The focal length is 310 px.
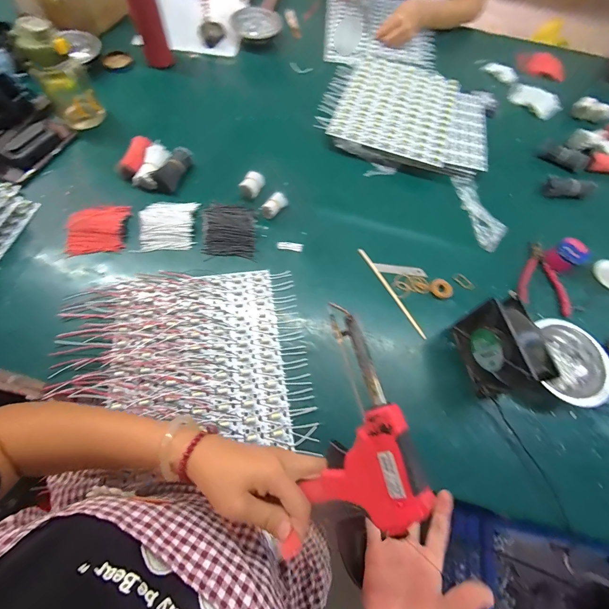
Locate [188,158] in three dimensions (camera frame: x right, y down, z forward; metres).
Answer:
(-0.233, -0.291, 0.614)

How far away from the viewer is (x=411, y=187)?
66.6cm

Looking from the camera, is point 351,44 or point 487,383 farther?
point 351,44

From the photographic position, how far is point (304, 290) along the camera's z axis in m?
0.545

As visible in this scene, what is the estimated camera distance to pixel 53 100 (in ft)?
2.078

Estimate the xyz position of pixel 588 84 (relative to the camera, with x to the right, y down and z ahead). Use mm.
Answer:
(754, -586, 830)

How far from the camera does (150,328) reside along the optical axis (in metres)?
0.476

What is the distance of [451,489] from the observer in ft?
1.403

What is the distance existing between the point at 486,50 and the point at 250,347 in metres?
1.036

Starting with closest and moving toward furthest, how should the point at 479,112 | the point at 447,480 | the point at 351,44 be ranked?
the point at 447,480 < the point at 479,112 < the point at 351,44

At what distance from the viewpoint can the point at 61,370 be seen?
43.7 cm

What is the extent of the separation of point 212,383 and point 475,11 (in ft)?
3.850

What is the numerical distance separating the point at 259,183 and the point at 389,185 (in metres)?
0.277

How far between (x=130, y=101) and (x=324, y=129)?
42.2 centimetres

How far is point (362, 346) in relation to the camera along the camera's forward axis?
0.960 feet

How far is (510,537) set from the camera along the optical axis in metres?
0.812

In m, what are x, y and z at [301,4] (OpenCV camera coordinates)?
(-0.009, -0.833, 0.848)

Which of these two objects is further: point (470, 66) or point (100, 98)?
point (470, 66)

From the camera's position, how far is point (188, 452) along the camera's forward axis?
0.968 ft

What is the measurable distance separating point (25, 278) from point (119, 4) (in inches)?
30.50

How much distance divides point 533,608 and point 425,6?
167.3cm

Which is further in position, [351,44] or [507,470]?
[351,44]

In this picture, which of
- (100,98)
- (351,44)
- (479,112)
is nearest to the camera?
(100,98)
